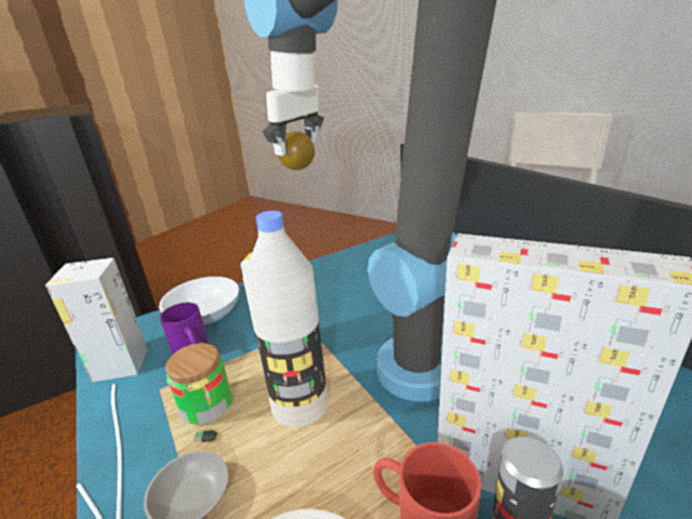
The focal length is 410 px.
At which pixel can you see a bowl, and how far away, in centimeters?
(187, 487), 51.4 centimeters

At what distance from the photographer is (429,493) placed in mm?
476

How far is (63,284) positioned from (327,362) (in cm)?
43.1

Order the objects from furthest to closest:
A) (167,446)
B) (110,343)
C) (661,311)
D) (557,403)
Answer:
(110,343) > (167,446) > (557,403) > (661,311)

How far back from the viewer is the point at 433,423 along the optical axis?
58.1cm

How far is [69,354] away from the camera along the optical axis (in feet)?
5.39

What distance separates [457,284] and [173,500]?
43.5 centimetres

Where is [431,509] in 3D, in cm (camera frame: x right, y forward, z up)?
(9.9, 46.8, -28.9)

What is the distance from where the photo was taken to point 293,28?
0.61m

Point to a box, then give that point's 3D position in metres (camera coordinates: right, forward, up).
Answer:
[561, 359], at (0.196, 0.369, -0.091)

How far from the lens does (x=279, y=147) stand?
69.8 cm

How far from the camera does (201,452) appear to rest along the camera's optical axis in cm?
53.3

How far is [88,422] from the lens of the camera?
62.7cm

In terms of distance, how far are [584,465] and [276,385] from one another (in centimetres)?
37.0

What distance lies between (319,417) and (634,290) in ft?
1.45

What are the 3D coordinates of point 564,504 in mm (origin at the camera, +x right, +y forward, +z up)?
(241, 446, -269)

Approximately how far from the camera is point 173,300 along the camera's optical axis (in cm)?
87.4

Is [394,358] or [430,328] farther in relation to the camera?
[394,358]

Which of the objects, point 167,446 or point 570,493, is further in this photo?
point 167,446

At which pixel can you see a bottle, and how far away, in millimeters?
[287,324], 507 millimeters
